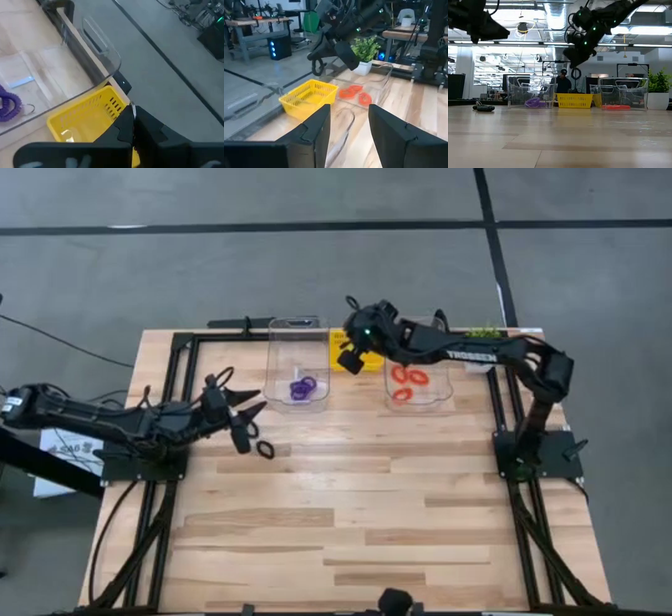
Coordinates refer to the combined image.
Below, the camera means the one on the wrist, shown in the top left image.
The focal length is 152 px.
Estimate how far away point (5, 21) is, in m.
0.309
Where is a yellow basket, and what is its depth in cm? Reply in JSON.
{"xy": [91, 118], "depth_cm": 26.7}
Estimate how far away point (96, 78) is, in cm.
30.1
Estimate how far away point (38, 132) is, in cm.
23.2
